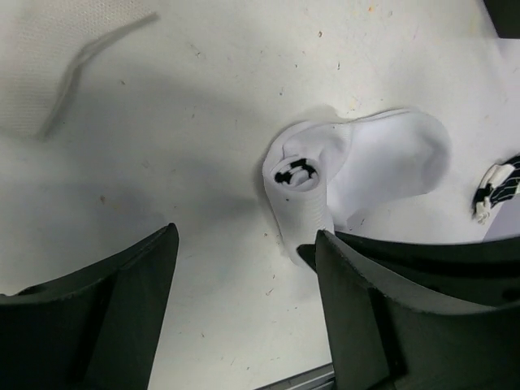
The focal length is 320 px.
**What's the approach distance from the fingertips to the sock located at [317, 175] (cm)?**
About 5.1 centimeters, forward only.

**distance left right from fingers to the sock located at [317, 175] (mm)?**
Roughly 40 millimeters to the right for the sock located at [317, 175].

